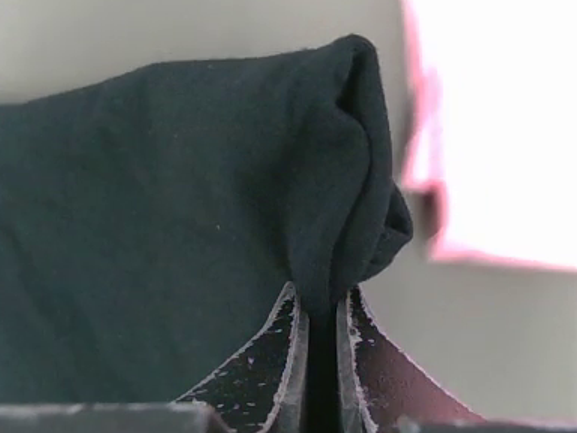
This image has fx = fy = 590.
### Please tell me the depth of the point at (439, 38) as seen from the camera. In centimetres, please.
The point at (439, 38) sits 28.3 centimetres from the camera.

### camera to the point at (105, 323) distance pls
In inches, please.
Looking through the camera, the point at (105, 323) is about 10.0 inches away.

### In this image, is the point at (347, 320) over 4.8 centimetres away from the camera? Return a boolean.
True

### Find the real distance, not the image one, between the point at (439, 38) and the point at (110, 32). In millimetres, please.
The estimated distance from the point at (110, 32) to the point at (439, 38) is 159 millimetres.

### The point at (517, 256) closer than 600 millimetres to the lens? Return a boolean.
True

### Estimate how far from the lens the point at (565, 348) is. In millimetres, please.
The camera sees the point at (565, 348) at a depth of 288 millimetres.

